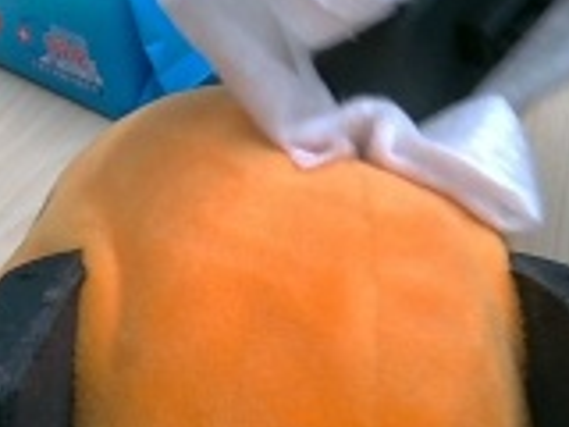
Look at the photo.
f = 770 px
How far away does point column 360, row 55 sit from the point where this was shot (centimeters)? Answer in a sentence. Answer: It's 10.6 cm away.
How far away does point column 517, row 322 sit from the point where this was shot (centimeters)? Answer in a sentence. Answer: It's 9.3 cm away.
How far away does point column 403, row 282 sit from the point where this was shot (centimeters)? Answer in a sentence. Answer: It's 8.5 cm away.
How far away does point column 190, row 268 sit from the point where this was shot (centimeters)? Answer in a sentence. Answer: It's 8.5 cm away.
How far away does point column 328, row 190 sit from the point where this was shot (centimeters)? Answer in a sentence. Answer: It's 8.9 cm away.
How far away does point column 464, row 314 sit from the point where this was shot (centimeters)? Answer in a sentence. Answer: It's 8.6 cm away.
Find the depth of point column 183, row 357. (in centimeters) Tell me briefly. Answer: Roughly 8.1 cm.
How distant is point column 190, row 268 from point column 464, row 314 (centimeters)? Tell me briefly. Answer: Estimated: 3.1 cm.
